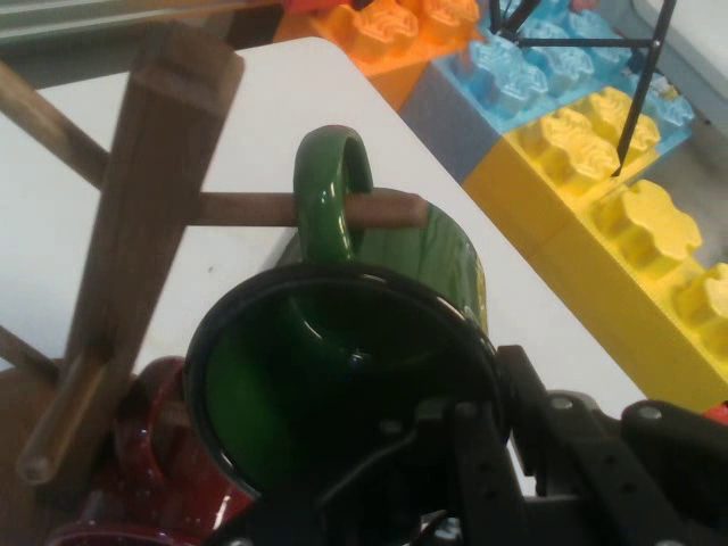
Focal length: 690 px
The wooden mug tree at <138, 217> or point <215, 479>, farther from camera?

point <215, 479>

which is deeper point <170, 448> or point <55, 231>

point <55, 231>

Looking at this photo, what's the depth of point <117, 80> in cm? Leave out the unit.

56.3

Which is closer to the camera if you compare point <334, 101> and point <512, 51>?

point <334, 101>

